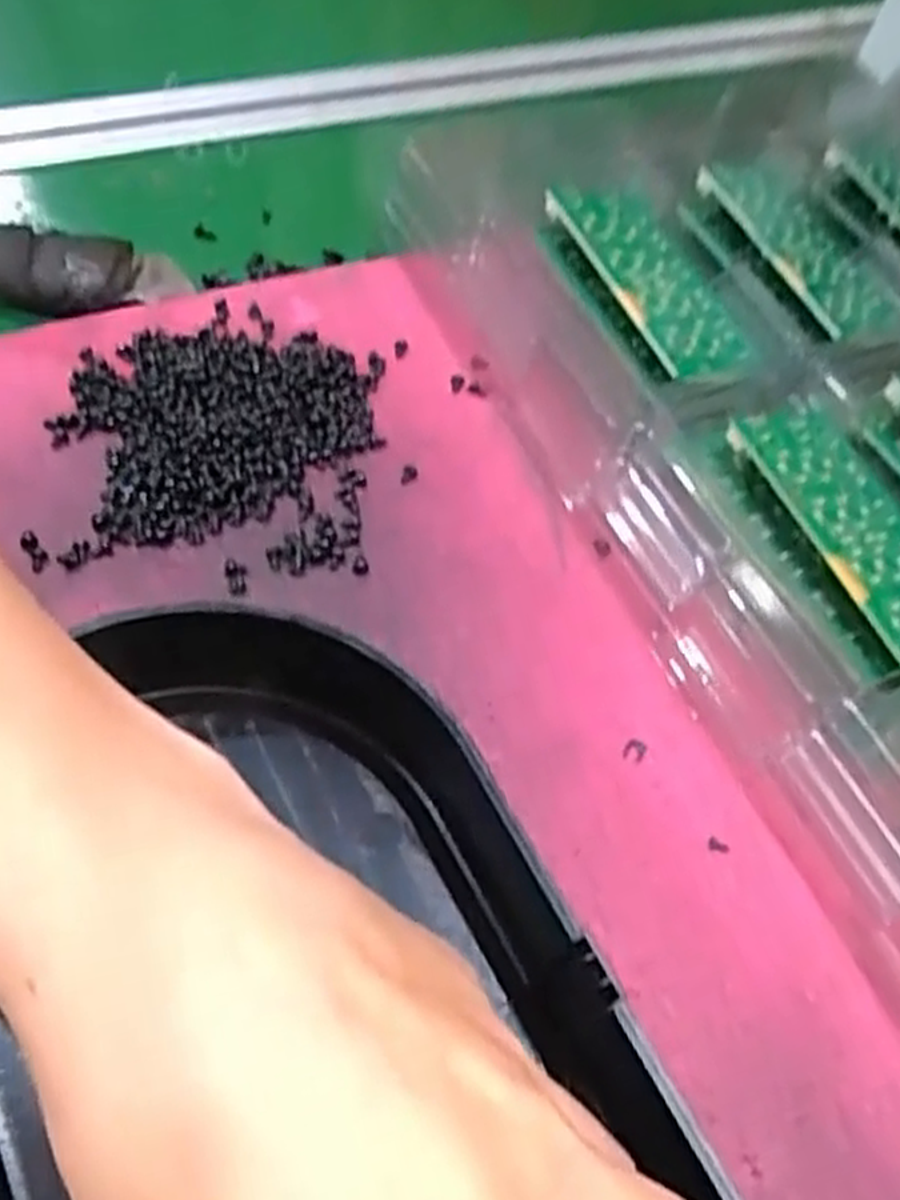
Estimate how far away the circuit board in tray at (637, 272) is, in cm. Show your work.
Edges: (572, 187), (713, 376)
Real size ~ 8.3 cm
Size in pixels = sqrt((713 - 572)**2 + (376 - 187)**2) = 236 px
Focal length ~ 1030 px
Distance from the camera = focal length * real size / size in pixels = 1030 * 8.3 / 236 = 36.2 cm
